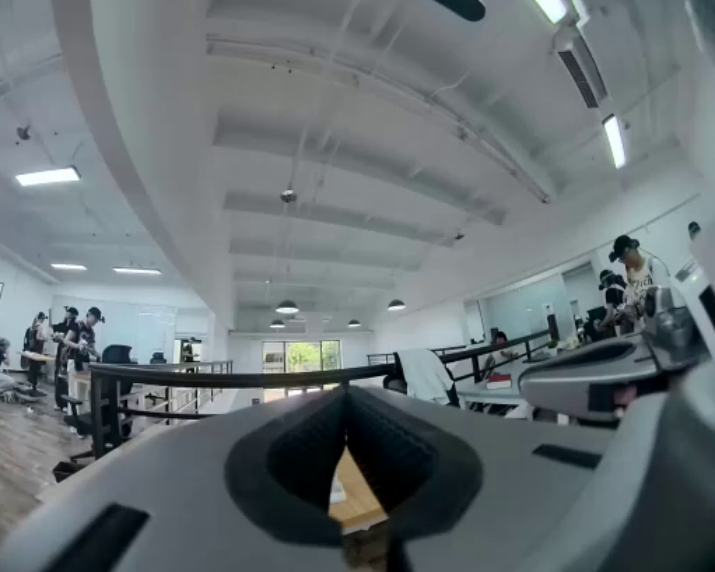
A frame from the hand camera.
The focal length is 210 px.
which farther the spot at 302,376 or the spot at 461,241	The spot at 461,241.
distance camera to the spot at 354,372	4.4 feet.
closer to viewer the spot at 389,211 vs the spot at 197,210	The spot at 197,210.
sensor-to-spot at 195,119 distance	4.5 feet.
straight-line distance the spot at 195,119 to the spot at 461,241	19.3 feet.
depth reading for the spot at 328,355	21.8 feet.
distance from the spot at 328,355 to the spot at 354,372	18.5 feet.
